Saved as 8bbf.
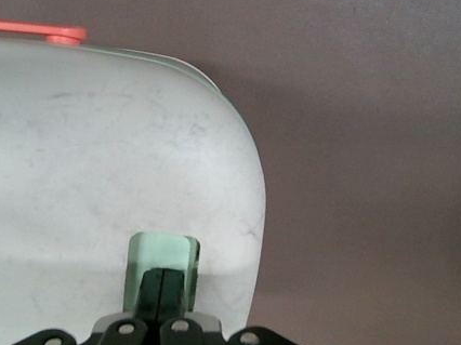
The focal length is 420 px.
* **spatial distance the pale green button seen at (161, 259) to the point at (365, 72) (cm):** 23.8
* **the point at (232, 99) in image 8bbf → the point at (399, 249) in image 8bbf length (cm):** 19.1
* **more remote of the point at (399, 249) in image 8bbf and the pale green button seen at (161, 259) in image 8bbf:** point at (399, 249) in image 8bbf
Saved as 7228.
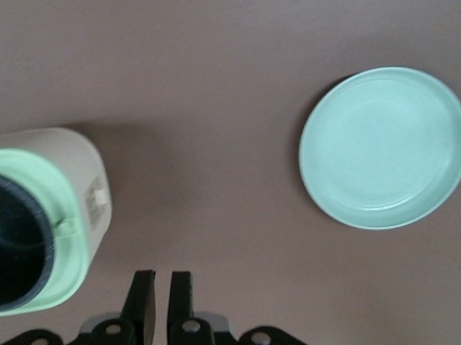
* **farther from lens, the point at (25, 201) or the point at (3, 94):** point at (3, 94)
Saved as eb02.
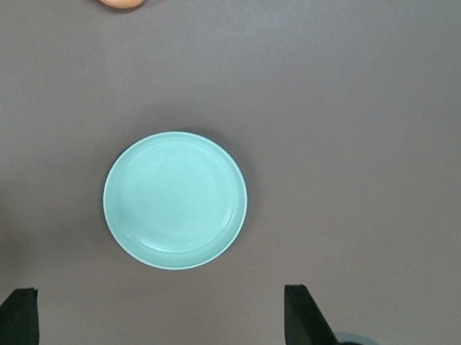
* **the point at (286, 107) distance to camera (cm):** 59.0
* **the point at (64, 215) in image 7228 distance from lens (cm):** 36.8
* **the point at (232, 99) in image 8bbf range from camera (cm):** 32.1
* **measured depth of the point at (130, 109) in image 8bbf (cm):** 13.9
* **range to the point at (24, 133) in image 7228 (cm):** 44.6
